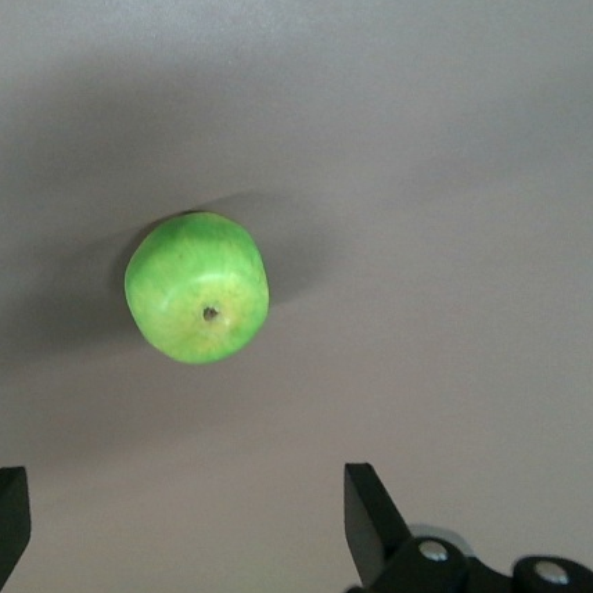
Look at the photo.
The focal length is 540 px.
- Straight-line distance, gripper fingertips to the green apple at (198, 288)? Answer in m. Number only.
= 0.119
